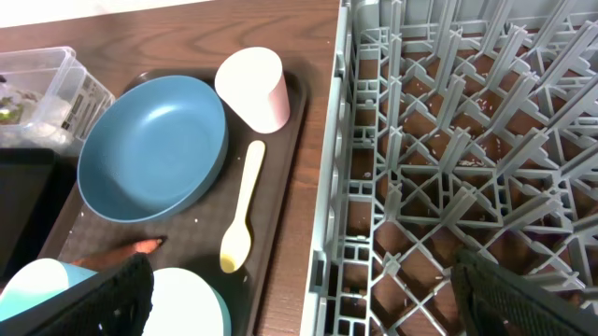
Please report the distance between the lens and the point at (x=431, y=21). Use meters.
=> 0.387 m
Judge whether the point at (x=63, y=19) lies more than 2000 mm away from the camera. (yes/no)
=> No
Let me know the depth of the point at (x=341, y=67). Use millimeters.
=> 292 mm
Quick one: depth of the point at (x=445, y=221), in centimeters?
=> 28.2 cm
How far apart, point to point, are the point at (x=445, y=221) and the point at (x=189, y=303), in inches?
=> 10.2 in
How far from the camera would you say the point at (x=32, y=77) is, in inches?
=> 18.5 in
